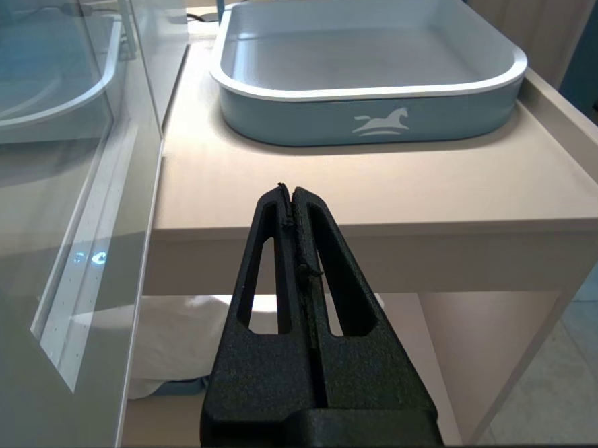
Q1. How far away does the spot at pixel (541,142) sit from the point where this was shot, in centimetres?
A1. 47.3 cm

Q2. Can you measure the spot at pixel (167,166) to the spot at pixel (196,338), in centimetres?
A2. 32.4 cm

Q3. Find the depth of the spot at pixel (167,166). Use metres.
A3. 0.436 m

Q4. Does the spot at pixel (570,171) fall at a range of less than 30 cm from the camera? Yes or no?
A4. No

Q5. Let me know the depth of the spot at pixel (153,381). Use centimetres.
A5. 72.2 cm

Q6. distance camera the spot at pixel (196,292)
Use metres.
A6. 0.440 m

